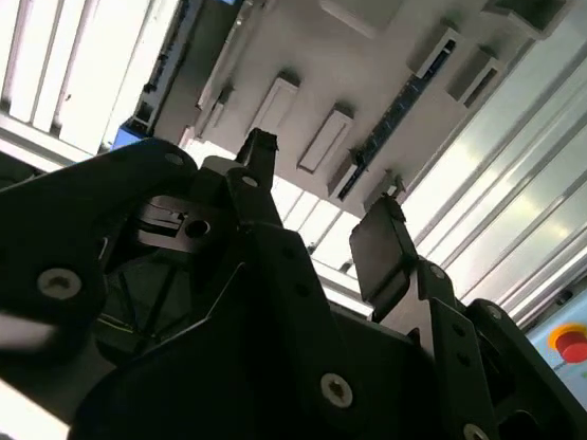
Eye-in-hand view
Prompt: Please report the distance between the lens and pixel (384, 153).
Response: approximately 13.0 in

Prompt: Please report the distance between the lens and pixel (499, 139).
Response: approximately 13.0 in

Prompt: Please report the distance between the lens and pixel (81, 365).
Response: approximately 2.5 in

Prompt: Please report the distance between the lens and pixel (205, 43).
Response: approximately 6.0 in

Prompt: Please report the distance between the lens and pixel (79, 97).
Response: approximately 12.7 in

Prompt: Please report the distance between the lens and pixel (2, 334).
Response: approximately 2.2 in

